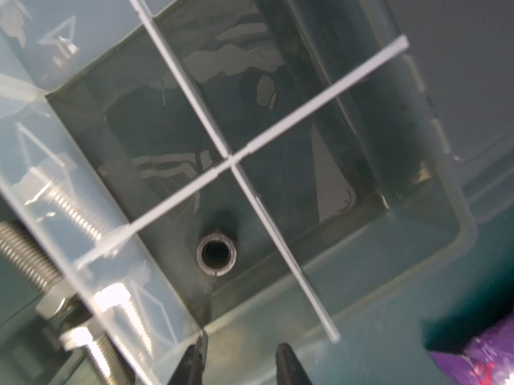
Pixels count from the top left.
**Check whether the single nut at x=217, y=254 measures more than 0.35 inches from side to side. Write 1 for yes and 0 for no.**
1

